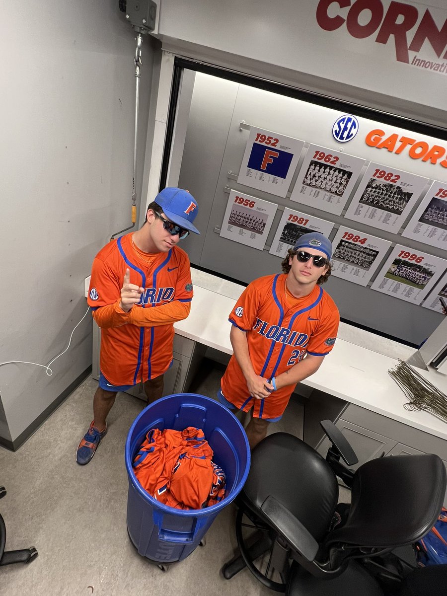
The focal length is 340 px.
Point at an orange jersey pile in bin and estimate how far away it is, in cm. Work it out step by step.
Pixel: (179, 469)
Edge pixels: (143, 443), (221, 498)
Size in pixels = sqrt((221 - 143)^2 + (498 - 443)^2) = 95 px
Physical size: about 40.8 cm
Depth = focal length * physical size / size in pixels = 340 * 40.8 / 95 = 146.0 cm
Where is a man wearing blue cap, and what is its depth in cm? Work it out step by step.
Pixel: (140, 306)
Edge pixels: (88, 461), (172, 187)
Size in pixels = sqrt((172 - 88)^2 + (461 - 187)^2) = 287 px
Physical size: about 131.4 cm
Depth = focal length * physical size / size in pixels = 340 * 131.4 / 287 = 155.7 cm
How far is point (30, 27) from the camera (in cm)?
119.7
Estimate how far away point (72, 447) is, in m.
1.949
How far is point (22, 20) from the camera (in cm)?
116.7
